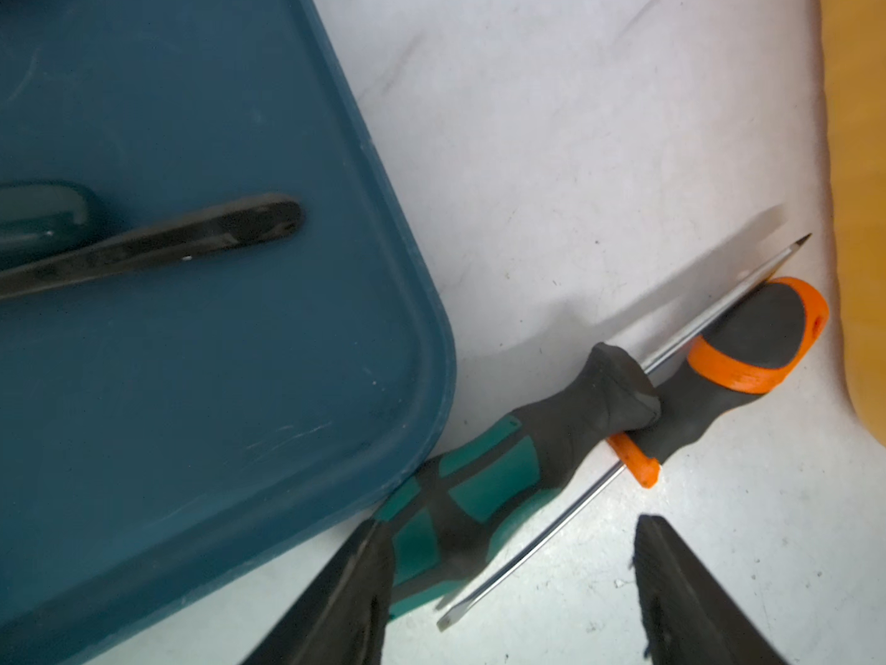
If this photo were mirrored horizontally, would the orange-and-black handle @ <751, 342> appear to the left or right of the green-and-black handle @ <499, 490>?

Left.

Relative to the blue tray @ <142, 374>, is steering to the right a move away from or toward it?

Away from.

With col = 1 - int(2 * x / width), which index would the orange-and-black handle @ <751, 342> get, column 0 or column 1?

Column 0.

